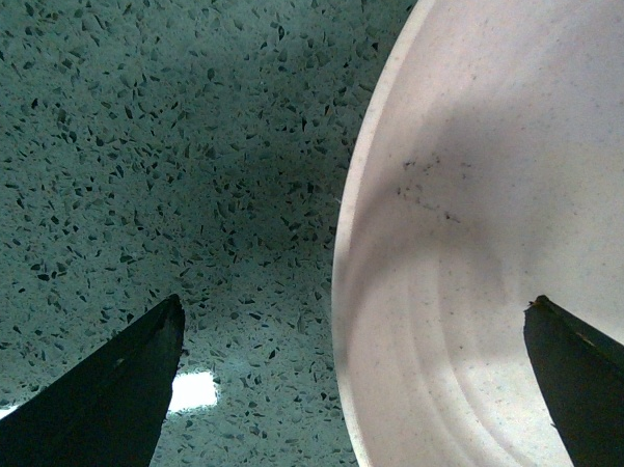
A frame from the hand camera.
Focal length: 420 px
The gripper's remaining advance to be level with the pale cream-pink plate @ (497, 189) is 2.1 cm.
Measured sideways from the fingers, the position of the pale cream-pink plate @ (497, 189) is 3.9 cm right.
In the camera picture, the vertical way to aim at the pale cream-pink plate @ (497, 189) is up.
